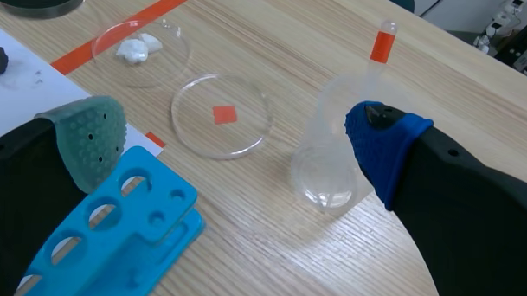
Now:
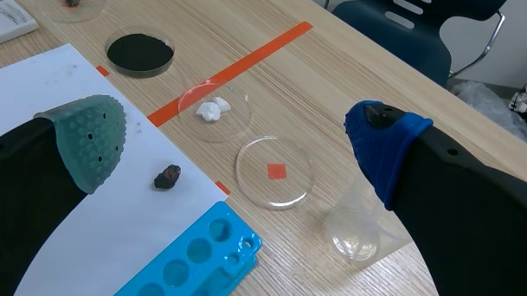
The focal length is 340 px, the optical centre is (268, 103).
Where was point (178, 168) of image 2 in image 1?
hidden
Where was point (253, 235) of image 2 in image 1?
[185, 185]
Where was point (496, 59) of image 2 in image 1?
[456, 4]
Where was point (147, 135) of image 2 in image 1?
[50, 85]
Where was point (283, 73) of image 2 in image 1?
[227, 5]
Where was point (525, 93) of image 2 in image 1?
[486, 36]
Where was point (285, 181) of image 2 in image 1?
[235, 125]
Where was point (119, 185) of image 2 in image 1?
hidden
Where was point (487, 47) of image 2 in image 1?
out of view
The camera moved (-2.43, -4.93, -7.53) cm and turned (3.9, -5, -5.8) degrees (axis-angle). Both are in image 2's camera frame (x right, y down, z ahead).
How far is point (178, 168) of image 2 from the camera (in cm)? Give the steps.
Match in image 1: hidden, so can't triangulate
Depth: about 35.3 cm
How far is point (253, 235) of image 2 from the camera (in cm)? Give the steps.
Match in image 1: (185, 185)
Lens distortion: small
With the camera's turn undone = (185, 185) rotated by (-3.9, 5, 5.8) degrees = (206, 201)
Parallax in x = 206 - 253 = -47 px
Pixels from centre = 206 - 268 = -62 px
Depth = (focal length * move right - pixels from centre * move ahead) / parallax = (340 * (-2.43) - (-62) * (-7.53)) / (-47) = (-826.2 - 466.86) / (-47) = -1293.06 / (-47) = 27.5 cm
